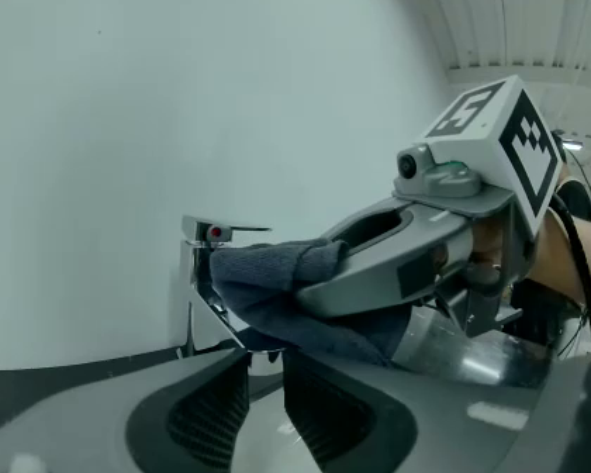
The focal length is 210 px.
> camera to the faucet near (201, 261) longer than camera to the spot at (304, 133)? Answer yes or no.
no
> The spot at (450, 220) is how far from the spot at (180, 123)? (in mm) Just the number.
267
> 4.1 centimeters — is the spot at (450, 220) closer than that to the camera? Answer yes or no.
no
